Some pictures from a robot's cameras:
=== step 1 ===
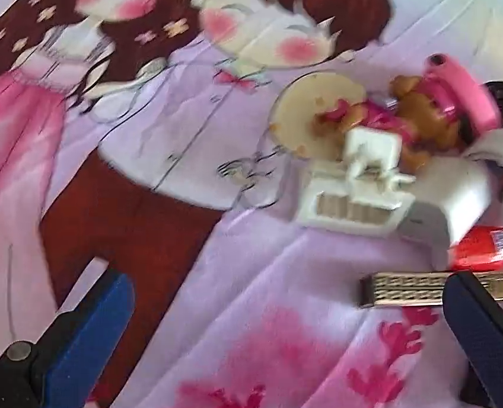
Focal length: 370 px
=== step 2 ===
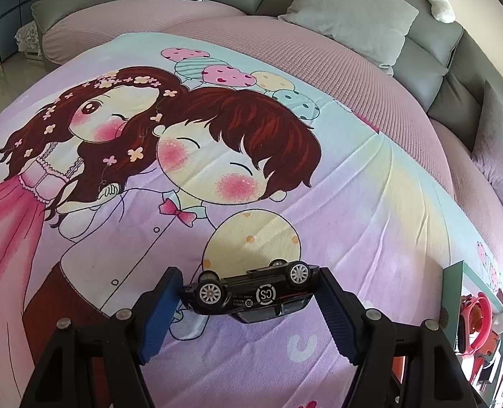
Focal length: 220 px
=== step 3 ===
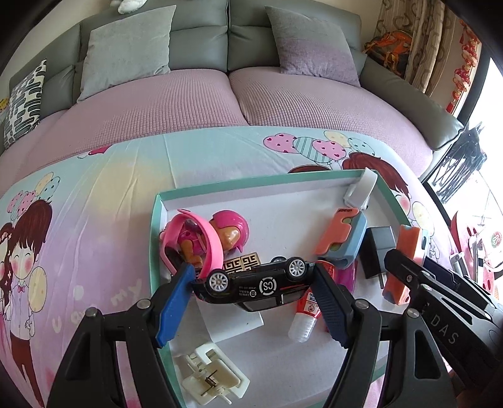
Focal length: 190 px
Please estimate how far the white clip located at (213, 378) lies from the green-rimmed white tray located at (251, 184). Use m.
about 0.184 m
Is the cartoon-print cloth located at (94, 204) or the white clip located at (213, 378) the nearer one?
the white clip
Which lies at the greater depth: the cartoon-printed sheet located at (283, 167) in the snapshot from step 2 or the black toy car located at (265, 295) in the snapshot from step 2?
the cartoon-printed sheet
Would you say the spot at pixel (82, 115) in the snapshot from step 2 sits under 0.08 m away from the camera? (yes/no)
no
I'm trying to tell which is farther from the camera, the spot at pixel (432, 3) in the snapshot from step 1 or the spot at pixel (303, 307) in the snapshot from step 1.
the spot at pixel (432, 3) in the snapshot from step 1
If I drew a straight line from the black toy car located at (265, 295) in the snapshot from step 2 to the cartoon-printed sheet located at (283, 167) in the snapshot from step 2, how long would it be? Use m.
about 0.109 m
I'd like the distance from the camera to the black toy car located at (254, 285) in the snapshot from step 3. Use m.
about 0.098 m
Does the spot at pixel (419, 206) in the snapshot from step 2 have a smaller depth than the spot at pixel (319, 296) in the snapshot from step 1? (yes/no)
no
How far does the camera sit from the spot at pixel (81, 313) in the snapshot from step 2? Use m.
about 0.089 m
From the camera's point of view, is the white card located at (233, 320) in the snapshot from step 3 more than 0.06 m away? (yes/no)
yes
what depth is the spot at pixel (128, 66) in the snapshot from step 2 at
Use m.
about 0.198 m
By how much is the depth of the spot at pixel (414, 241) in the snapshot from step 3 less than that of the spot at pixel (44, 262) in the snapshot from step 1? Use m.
0.051 m
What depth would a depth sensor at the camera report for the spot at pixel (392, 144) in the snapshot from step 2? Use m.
about 0.270 m
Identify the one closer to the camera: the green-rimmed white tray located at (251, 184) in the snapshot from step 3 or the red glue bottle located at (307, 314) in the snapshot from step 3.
the red glue bottle
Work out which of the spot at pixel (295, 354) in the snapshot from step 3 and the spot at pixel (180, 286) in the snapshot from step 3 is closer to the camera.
the spot at pixel (180, 286) in the snapshot from step 3
